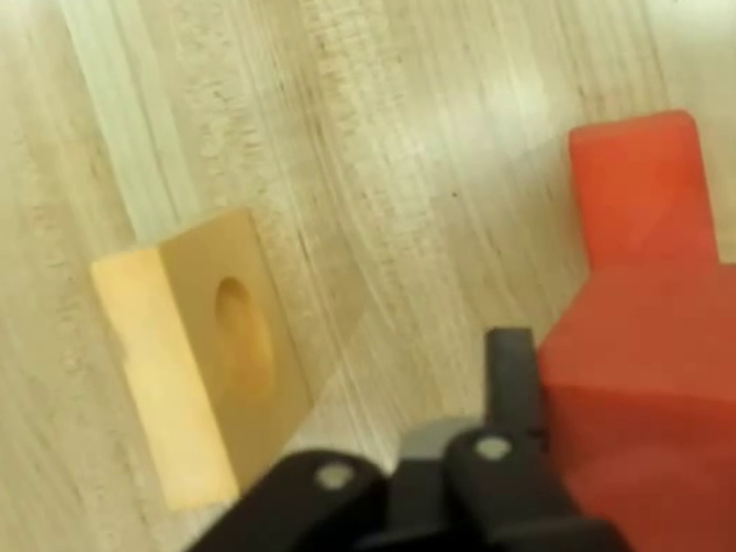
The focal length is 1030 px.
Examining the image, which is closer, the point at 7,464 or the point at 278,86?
the point at 278,86

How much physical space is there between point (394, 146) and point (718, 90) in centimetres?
10.5

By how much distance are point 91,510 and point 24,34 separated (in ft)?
0.564

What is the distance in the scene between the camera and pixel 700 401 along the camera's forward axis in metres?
0.142

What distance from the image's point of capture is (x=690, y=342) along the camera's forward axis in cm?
15.6

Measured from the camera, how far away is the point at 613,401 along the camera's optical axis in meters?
0.146

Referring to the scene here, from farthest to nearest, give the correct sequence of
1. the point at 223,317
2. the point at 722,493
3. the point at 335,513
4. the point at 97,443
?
the point at 97,443 > the point at 223,317 > the point at 722,493 > the point at 335,513

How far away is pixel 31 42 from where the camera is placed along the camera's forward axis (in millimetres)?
360

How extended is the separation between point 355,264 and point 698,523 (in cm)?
21.4

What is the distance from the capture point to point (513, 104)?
0.326 meters

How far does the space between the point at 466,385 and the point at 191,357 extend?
0.344 ft

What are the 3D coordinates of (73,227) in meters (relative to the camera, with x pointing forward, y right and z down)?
(0.370, -0.101, -0.017)

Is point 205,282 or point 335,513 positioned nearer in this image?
point 335,513

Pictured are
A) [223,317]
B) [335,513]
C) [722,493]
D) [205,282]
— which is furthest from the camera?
[223,317]

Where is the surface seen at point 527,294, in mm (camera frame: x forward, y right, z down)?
(337, 53, 6)

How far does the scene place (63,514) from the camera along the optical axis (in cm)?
39.5

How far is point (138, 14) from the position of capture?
349mm

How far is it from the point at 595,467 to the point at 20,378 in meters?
0.285

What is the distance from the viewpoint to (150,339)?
0.286 m

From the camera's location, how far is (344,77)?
0.337 m

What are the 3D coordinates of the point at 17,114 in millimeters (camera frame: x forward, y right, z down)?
(366, -119, -55)

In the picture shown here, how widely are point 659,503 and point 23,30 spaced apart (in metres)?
0.289

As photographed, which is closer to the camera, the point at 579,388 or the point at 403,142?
the point at 579,388
